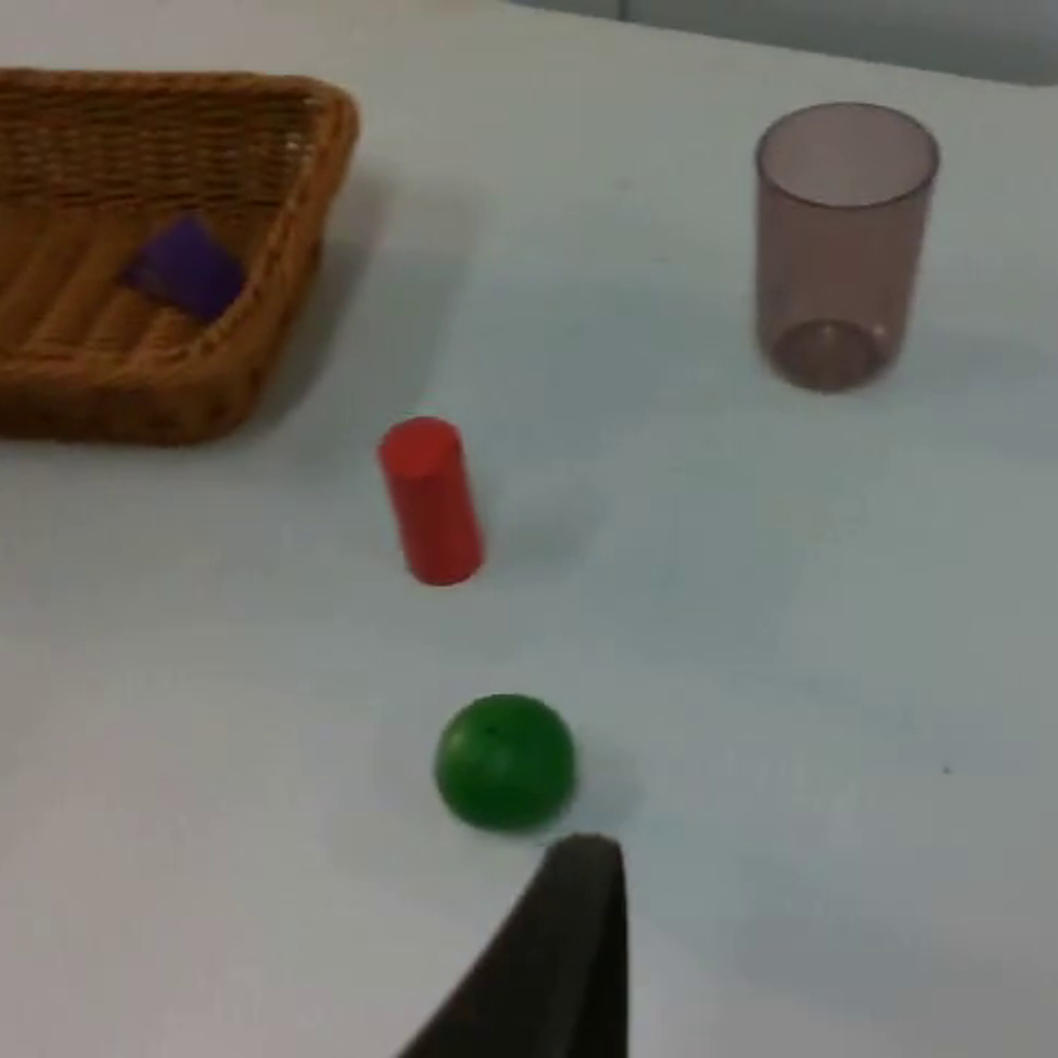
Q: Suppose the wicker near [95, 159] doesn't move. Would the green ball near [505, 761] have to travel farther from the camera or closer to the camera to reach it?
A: farther
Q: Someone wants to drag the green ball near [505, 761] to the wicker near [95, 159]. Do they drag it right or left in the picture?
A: left
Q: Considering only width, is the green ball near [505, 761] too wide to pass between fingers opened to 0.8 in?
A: yep
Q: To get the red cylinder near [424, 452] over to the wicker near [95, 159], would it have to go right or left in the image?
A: left
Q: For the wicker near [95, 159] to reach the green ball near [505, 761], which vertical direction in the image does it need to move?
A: down
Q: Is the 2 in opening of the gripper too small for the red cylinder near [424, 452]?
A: nope
